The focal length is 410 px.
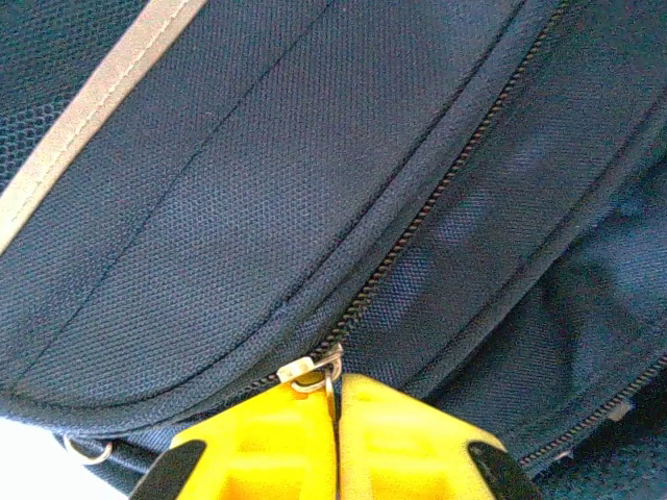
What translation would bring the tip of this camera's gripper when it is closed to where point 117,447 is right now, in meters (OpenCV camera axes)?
(-0.060, 0.021, 0.018)

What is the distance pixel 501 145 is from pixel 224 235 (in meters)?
0.085

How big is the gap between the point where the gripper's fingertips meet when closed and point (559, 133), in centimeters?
10.3

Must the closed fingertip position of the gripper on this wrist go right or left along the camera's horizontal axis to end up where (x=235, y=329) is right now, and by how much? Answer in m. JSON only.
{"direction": "left", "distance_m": 0.022}

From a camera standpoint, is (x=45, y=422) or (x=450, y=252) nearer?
(x=45, y=422)

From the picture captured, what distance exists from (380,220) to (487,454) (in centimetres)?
4.8

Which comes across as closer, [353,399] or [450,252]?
[353,399]

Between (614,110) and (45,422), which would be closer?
(45,422)

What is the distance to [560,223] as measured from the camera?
125mm

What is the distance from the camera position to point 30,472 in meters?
0.205

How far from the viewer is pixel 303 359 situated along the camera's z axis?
8.8cm

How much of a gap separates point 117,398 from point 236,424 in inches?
1.40

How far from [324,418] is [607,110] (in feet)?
0.411

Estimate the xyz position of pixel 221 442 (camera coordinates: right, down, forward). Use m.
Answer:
(-0.017, 0.030, 0.063)

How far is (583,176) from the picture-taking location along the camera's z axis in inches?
4.96

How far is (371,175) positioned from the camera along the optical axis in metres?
0.091

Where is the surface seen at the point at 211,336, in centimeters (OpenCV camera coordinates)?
(-2.6, 1.9, 8.8)

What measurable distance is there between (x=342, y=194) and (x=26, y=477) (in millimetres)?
231

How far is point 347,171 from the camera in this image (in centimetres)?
9.2

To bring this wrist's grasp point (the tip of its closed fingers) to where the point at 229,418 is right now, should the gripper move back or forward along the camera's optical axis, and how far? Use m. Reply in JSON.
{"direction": "back", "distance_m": 0.023}

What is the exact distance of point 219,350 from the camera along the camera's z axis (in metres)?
0.087

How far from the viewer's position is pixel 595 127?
12.6cm

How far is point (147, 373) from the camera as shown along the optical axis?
8.8 centimetres

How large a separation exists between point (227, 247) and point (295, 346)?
0.088 feet

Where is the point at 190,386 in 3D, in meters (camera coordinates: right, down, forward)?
(-0.030, 0.029, 0.086)
